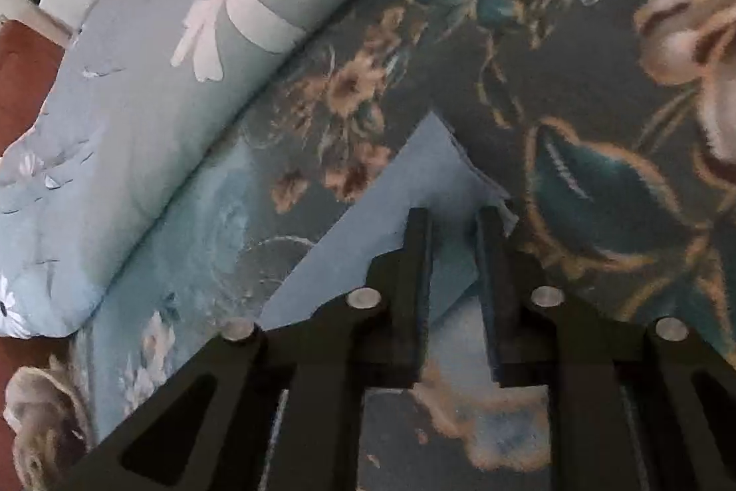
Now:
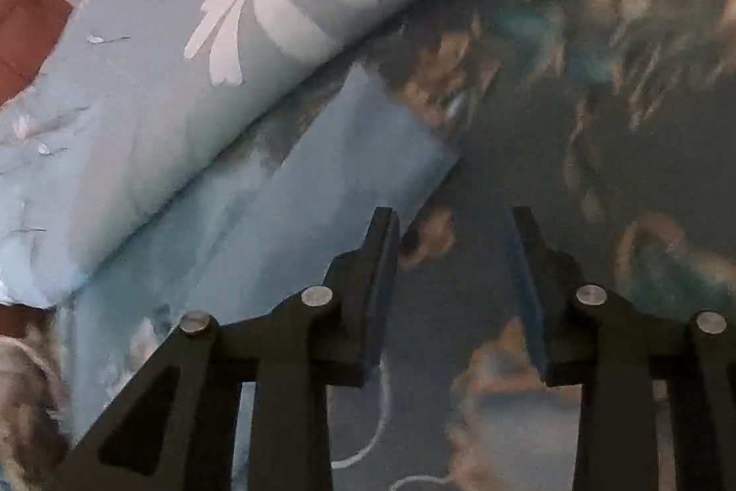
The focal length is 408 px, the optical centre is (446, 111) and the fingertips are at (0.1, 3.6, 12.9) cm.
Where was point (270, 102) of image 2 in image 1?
[250, 94]
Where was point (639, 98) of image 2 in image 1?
[538, 24]
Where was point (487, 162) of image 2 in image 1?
[417, 99]
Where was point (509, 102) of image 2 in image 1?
[434, 50]
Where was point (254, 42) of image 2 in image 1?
[231, 41]
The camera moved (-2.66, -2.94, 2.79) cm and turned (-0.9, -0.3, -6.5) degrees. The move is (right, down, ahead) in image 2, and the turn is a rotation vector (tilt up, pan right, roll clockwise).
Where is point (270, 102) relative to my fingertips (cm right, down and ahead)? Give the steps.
In image 1: (250, 94)
Lens distortion: too large to triangulate
Depth ≈ 25.5 cm
Right of the camera ≈ -11.8 cm
Down from the camera ≈ -0.6 cm
From the fingertips = (right, down, depth) − fingertips = (-11.8, -0.6, 25.5) − (0.1, 3.6, 12.9) = (-11.9, -4.2, 12.6) cm
Between the fingers? no
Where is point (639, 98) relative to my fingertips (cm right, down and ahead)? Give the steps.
In image 1: (538, 24)
Lens distortion: too large to triangulate
Depth ≈ 13.5 cm
Right of the camera ≈ 6.9 cm
Down from the camera ≈ -0.5 cm
From the fingertips = (right, down, depth) − fingertips = (6.9, -0.5, 13.5) − (0.1, 3.6, 12.9) = (6.8, -4.1, 0.6) cm
Between the fingers? no
